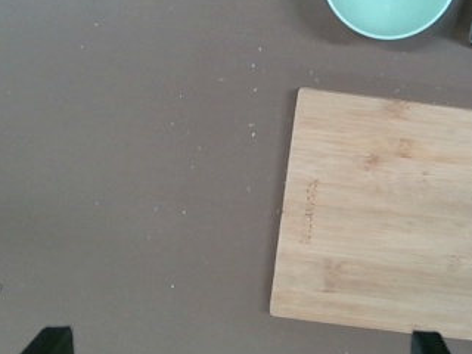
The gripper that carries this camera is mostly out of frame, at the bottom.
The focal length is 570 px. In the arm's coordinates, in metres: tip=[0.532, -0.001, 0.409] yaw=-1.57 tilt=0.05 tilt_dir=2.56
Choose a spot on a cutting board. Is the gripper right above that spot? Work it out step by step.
Cutting board: at (401, 204)
Where the gripper would land: (281, 131)
Offset right in the image: about 0.119 m
Offset up in the image: about -0.072 m
Image right, in the arm's axes = (cos(yaw), sin(yaw)) = (cos(-1.57), sin(-1.57)) = (0.001, -1.000)
Image up, in the arm's axes = (-sin(yaw), cos(yaw)) = (1.000, 0.001)
Move = offset right * image right + offset up * image up = 0.119 * (0.001, -1.000) + (-0.072) * (1.000, 0.001) = (-0.072, -0.119) m
Goal = tip + move = (0.532, -0.001) + (-0.072, -0.119) = (0.460, -0.120) m
Length of the move = sqrt((-0.072)^2 + (-0.119)^2) = 0.139 m
Lined up (within 0.02 m)? 0.139 >= 0.02, so no
